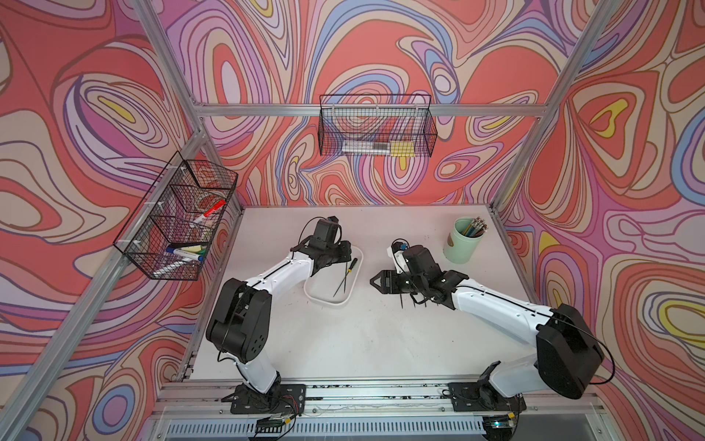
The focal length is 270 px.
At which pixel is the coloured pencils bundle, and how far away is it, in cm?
(476, 227), 91.7 cm
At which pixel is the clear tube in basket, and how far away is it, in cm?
(379, 148), 83.5 cm
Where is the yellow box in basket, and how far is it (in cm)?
(397, 146), 92.7 cm
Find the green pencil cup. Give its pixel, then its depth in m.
(459, 247), 0.989 m
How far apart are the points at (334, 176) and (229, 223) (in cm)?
51.8
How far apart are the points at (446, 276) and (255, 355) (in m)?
0.45
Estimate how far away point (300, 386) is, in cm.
77.2
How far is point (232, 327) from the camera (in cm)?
47.9
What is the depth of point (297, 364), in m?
0.86
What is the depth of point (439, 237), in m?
1.12
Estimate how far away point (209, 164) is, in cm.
83.5
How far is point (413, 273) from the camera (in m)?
0.68
